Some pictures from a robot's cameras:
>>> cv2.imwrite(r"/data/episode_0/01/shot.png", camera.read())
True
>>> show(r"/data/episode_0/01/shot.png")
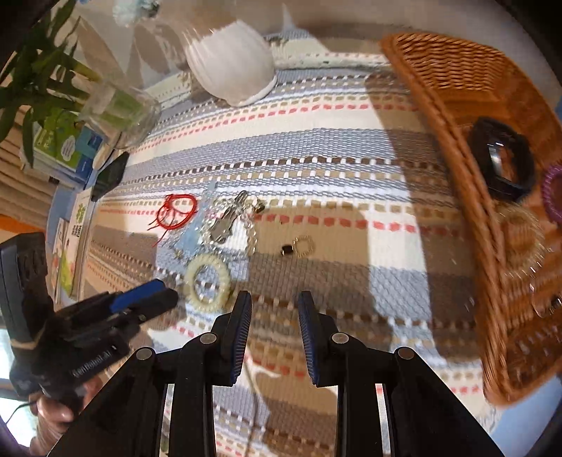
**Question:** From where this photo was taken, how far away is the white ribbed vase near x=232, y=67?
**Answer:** 167 mm.

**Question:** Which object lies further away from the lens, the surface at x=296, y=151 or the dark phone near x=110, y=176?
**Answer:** The dark phone near x=110, y=176.

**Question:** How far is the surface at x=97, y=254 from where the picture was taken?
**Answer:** 314 mm.

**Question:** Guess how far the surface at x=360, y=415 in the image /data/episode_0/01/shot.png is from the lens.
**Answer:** 42 mm.

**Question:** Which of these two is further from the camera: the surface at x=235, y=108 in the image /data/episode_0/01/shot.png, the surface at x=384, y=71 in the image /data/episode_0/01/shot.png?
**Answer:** The surface at x=235, y=108 in the image /data/episode_0/01/shot.png.

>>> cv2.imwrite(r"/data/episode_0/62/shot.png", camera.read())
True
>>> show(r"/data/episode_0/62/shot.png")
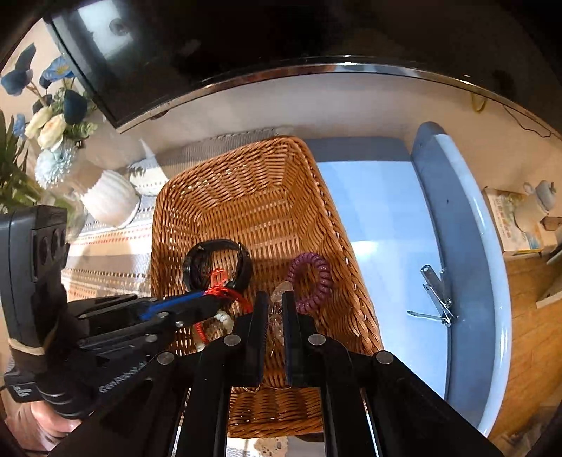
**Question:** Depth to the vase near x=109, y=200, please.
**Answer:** 277 mm.

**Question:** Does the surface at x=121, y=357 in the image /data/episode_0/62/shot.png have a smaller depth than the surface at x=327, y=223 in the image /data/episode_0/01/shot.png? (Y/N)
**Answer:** Y.

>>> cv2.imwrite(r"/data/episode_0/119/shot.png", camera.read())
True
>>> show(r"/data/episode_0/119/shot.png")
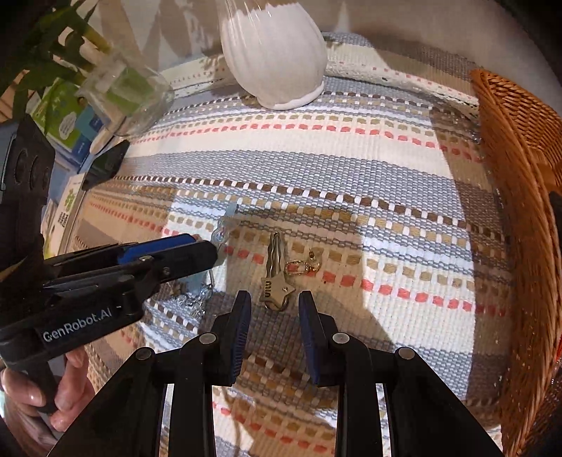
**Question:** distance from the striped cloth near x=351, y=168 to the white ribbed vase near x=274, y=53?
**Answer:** 112 mm.

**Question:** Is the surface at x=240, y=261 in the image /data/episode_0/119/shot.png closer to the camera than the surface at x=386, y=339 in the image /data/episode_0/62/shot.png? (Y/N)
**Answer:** Y.

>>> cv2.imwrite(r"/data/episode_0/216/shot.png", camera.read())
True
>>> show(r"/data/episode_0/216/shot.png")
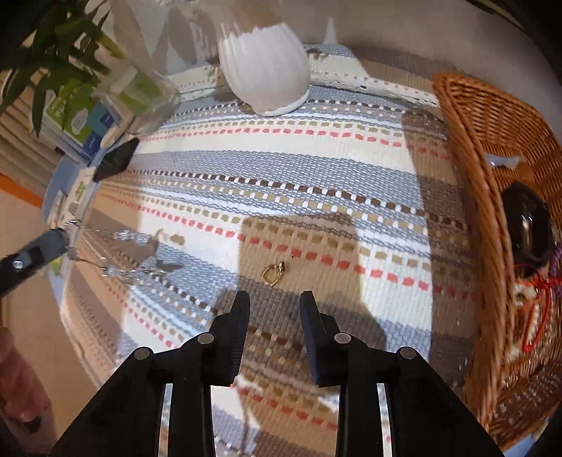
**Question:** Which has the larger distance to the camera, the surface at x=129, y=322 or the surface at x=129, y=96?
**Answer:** The surface at x=129, y=96.

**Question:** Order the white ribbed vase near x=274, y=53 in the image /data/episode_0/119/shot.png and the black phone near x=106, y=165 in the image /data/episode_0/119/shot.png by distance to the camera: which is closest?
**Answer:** The white ribbed vase.

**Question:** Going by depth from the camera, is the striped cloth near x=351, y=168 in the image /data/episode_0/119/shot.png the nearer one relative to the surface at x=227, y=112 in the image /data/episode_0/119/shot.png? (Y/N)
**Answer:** Y.

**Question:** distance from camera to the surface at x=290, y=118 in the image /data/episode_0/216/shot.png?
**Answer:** 218 mm.

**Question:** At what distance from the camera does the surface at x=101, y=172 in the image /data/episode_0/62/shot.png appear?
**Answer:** 259 mm.

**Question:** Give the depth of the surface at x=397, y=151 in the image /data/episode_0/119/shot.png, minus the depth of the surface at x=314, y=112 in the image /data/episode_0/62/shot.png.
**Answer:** -127 mm.

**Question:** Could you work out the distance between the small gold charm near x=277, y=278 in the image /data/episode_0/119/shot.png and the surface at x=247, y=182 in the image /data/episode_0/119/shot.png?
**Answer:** 86 mm.

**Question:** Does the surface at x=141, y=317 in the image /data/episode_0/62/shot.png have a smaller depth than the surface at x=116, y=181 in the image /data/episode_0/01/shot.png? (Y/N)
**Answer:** Y.

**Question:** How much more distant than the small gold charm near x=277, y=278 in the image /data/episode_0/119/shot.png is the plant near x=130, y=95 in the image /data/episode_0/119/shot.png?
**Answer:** 85 mm.

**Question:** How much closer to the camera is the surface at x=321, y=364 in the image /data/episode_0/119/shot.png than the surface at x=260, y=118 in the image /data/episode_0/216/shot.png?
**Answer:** 162 mm.

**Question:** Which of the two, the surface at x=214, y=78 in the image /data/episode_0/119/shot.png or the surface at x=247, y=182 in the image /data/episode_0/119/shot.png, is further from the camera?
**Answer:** The surface at x=214, y=78 in the image /data/episode_0/119/shot.png.

